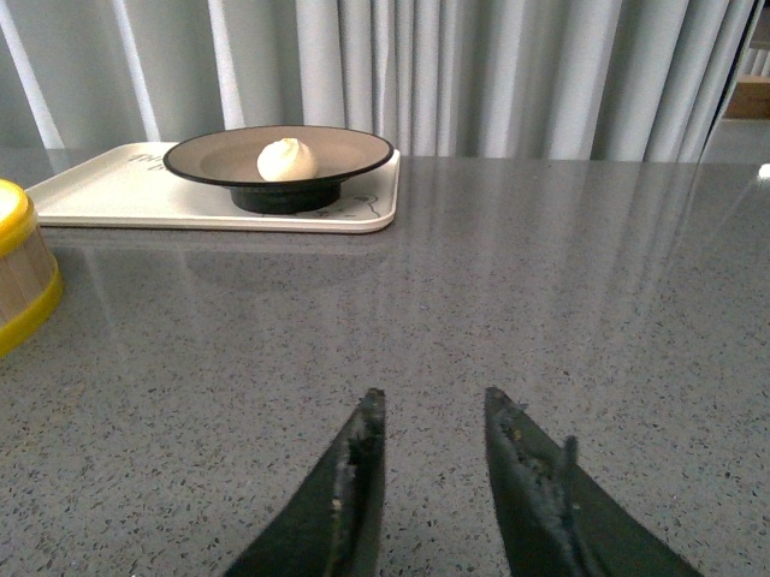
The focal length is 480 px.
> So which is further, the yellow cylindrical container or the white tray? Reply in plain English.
Seen from the camera, of the yellow cylindrical container and the white tray the further one is the white tray.
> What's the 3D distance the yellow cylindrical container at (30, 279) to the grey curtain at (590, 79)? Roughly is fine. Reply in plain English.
Taking depth into account, the yellow cylindrical container at (30, 279) and the grey curtain at (590, 79) are 647 millimetres apart.
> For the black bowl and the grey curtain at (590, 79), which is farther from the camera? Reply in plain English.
Of the black bowl and the grey curtain at (590, 79), the camera is farther from the grey curtain.
